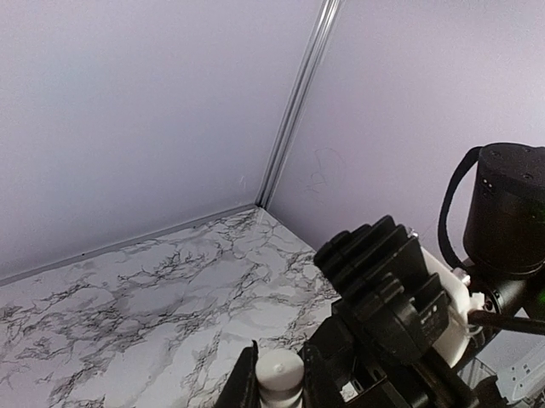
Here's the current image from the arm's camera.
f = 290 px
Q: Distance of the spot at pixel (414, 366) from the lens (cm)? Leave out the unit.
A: 10.8
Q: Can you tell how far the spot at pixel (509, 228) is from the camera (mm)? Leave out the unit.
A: 112
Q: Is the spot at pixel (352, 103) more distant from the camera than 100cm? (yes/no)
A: No
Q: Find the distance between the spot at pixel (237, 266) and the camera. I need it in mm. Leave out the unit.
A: 619
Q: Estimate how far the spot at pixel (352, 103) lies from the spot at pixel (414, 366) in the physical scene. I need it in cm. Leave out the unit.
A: 65.2
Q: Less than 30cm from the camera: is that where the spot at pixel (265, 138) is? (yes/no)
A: No
